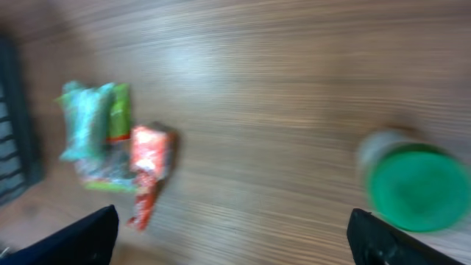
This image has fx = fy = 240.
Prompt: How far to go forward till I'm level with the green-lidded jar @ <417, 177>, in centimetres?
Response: Roughly 5.1 cm.

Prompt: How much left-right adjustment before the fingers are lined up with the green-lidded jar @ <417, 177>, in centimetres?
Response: For the green-lidded jar @ <417, 177>: 11.4 cm right.

